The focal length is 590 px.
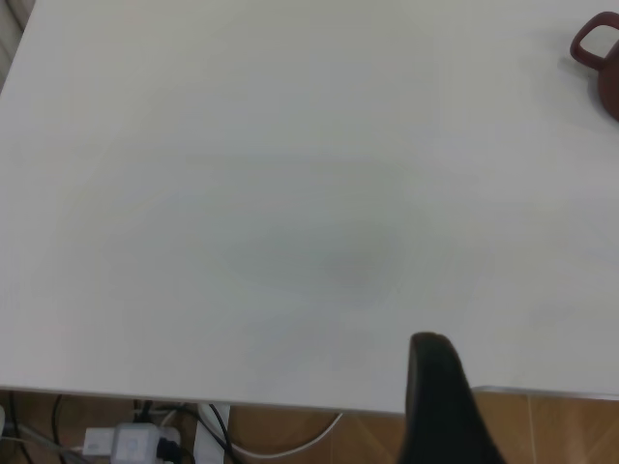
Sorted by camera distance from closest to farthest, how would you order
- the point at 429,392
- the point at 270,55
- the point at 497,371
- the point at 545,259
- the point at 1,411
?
the point at 429,392 < the point at 497,371 < the point at 545,259 < the point at 270,55 < the point at 1,411

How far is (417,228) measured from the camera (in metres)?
0.513

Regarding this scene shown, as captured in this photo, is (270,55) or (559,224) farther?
(270,55)

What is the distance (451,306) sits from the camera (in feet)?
1.586

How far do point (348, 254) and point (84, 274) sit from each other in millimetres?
220

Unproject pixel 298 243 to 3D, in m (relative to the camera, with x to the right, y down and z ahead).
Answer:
(-0.015, 0.003, 0.506)

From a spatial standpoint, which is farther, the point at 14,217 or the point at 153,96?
the point at 153,96

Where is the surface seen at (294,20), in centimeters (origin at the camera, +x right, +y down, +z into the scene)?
(-2.2, -22.5, 61.2)

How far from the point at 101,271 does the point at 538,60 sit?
1.499 feet

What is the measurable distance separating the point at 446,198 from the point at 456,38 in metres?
0.186

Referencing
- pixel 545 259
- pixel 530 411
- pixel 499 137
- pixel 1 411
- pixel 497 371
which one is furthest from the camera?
pixel 530 411

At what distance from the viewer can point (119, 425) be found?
3.653 ft

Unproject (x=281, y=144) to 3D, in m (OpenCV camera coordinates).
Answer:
(-0.032, -0.088, 0.549)

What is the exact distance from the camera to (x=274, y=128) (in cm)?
55.6

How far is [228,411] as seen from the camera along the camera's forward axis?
1.261 m

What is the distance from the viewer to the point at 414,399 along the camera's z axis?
97 mm

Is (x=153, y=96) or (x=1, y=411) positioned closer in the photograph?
(x=153, y=96)

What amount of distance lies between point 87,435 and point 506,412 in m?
0.847

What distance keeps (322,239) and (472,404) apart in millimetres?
415

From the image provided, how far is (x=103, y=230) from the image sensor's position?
51.0cm

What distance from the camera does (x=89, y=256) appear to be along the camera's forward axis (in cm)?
50.0

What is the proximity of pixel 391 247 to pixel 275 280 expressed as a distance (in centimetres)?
10.3

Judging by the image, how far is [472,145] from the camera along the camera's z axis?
1.800 feet
